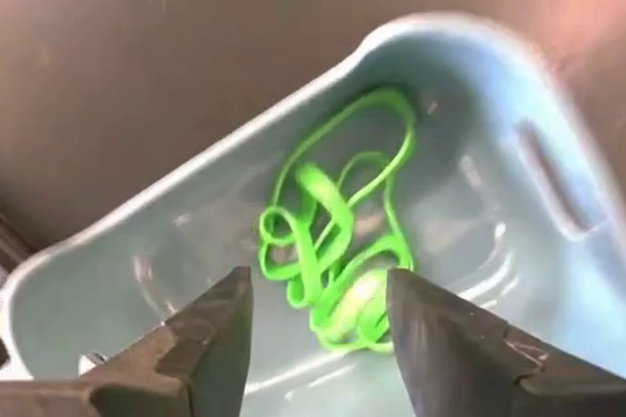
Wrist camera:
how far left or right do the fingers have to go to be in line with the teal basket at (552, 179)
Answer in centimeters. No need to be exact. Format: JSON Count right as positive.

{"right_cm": 8}

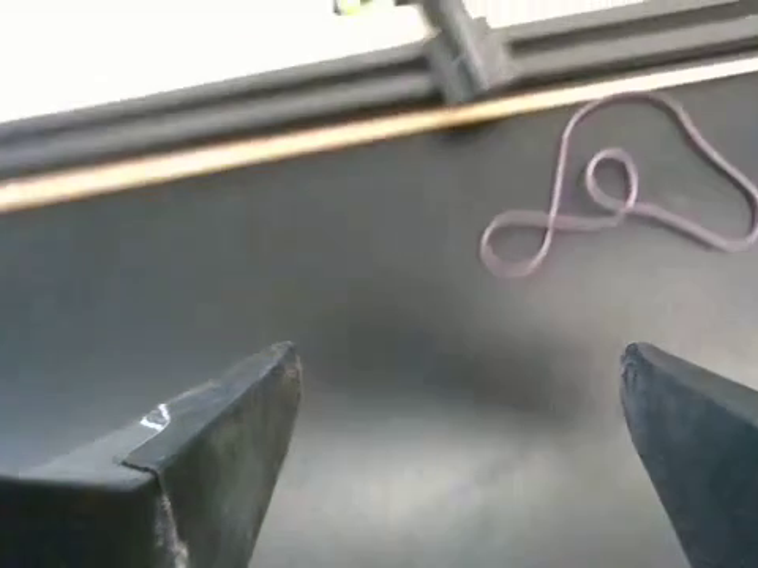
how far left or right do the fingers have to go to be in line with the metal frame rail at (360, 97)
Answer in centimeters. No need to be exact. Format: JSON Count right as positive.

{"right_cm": -3}

